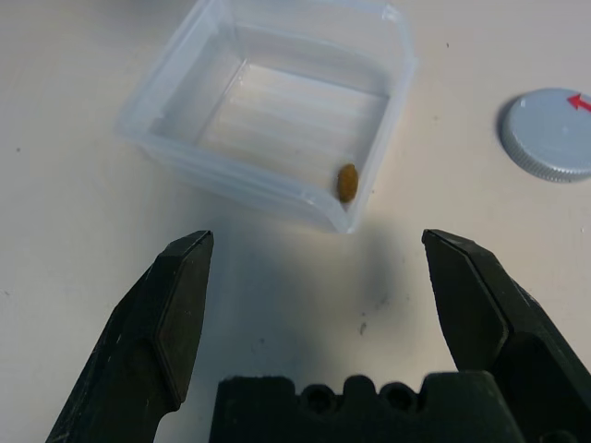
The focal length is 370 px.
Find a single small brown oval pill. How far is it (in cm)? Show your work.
Location: (348, 184)
Edge pixels: (344, 205), (348, 163)
Size in the image = √((348 − 344)² + (205 − 163)²) = 42 px
True size ≈ 1.7 cm
Distance = focal length × true size ÷ size in the image = 370 × 1.7 ÷ 42 = 15.0 cm
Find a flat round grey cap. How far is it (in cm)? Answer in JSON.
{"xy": [552, 137], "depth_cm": 14.2}
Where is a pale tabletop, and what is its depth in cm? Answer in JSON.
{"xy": [305, 294], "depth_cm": 13.3}
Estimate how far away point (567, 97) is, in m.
0.149
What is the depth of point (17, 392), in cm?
13.0
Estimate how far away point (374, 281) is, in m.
0.132
